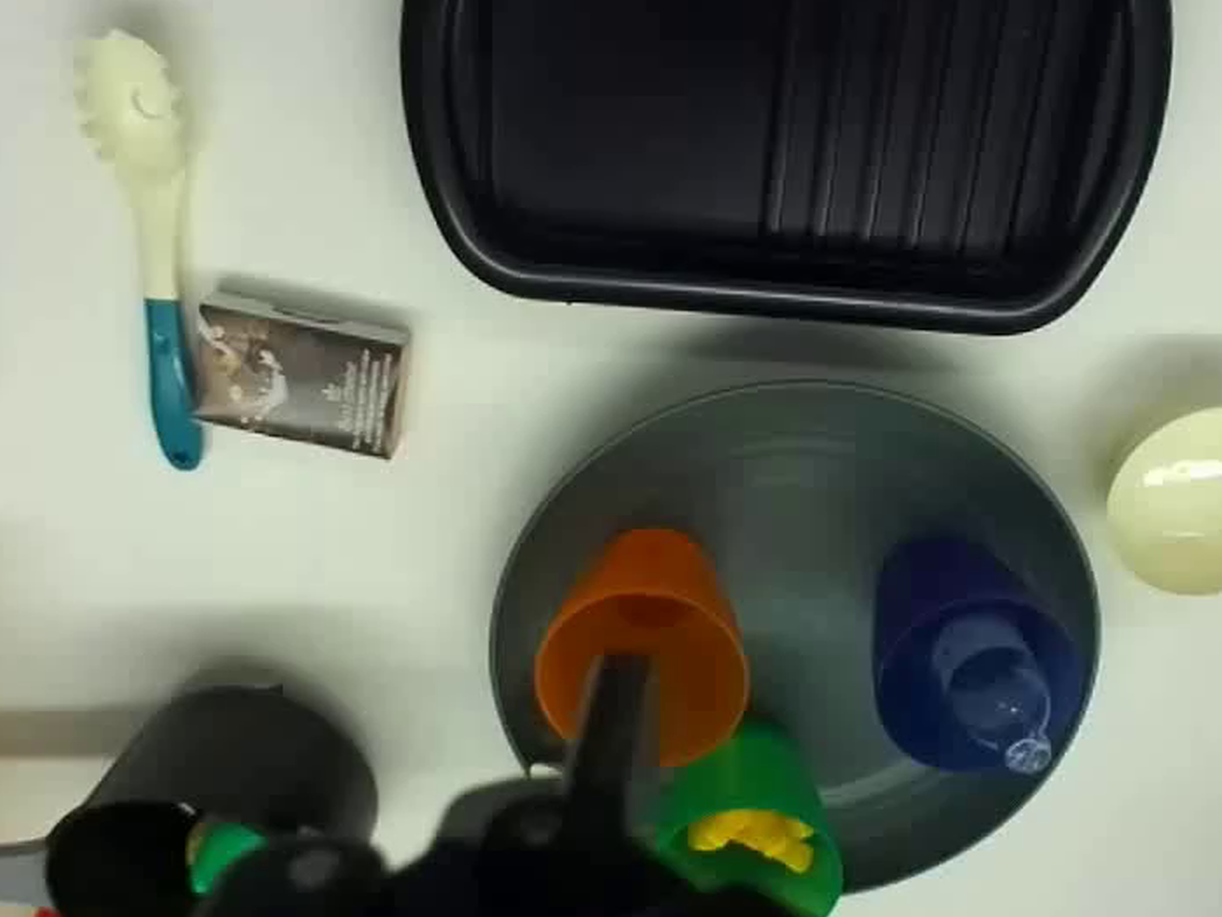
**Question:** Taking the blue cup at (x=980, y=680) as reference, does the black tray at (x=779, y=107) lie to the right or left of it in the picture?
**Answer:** left

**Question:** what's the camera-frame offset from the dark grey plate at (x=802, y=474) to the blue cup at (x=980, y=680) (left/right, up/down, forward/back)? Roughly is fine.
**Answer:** 6 cm to the right, 8 cm down, 6 cm back

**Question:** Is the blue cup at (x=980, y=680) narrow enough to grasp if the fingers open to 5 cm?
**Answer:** no

